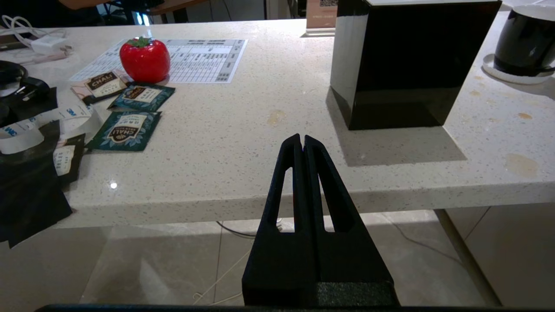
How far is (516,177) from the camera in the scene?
0.305 m

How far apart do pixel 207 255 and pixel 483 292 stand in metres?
1.056

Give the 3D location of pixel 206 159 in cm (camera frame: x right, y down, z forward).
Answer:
(-8.2, -0.2, 32.2)

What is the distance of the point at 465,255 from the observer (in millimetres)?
1126

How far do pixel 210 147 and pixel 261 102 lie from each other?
12.3cm

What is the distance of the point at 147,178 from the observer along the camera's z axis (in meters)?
0.295

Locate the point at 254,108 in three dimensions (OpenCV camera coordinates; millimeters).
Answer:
(-34, -75, 405)

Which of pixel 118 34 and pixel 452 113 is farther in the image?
pixel 118 34

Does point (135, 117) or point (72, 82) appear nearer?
point (135, 117)

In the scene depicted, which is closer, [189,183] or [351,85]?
[189,183]

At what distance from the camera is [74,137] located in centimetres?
31.0

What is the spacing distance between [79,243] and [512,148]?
1271mm

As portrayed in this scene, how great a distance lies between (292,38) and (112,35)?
1.353ft

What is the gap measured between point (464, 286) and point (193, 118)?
3.875 ft

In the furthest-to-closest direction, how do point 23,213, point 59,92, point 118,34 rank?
1. point 118,34
2. point 59,92
3. point 23,213

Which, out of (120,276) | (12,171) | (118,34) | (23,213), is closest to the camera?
(23,213)

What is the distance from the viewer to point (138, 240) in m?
1.226

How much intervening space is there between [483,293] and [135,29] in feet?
4.622

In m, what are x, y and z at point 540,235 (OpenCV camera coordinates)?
(0.709, 0.199, 0.759)

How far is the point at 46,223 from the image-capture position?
0.793ft

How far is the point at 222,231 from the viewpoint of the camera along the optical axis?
1257mm

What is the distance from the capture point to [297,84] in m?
0.460

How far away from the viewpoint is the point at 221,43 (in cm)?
60.0
